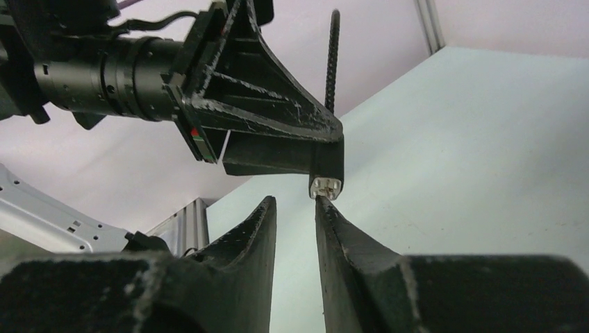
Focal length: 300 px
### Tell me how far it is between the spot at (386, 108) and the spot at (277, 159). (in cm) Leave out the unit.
50.6

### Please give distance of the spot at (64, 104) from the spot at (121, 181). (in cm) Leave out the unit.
54.3

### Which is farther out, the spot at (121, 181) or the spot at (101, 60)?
spot at (121, 181)

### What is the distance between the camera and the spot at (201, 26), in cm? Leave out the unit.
18.4

